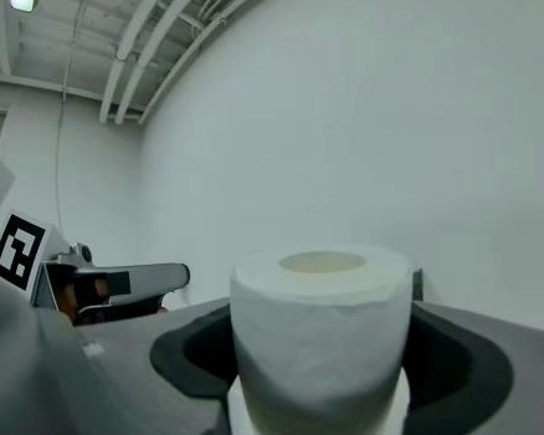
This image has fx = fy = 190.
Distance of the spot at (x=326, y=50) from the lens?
Along the camera's viewing axis, the spot at (x=326, y=50) is 0.449 m out.
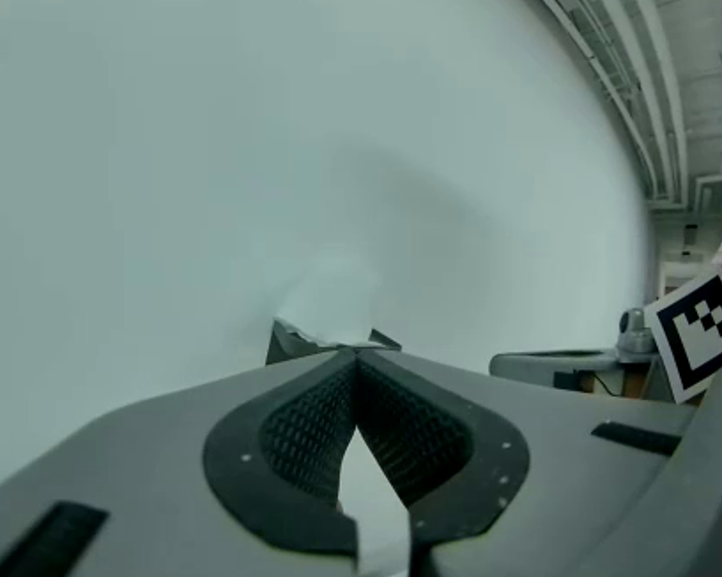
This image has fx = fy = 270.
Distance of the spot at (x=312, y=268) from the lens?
Along the camera's viewing axis, the spot at (x=312, y=268) is 0.386 m out.
